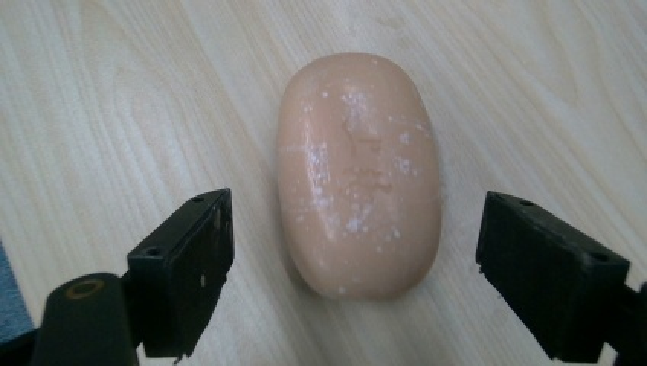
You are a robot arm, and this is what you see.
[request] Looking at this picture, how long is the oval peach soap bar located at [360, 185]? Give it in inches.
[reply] 3.4 in
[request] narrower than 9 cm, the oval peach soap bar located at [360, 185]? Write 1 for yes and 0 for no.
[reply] 1
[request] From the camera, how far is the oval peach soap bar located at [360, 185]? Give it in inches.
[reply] 4.3 in
